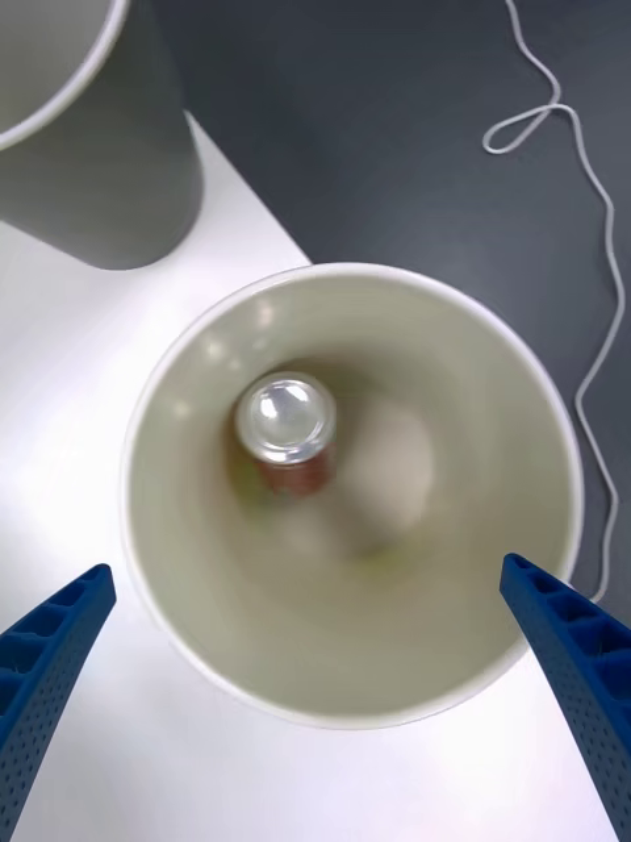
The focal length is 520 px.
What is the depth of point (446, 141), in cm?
53.3
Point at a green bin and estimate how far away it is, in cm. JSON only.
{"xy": [170, 553], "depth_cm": 27.0}
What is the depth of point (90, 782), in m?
0.47
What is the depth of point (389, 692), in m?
0.24
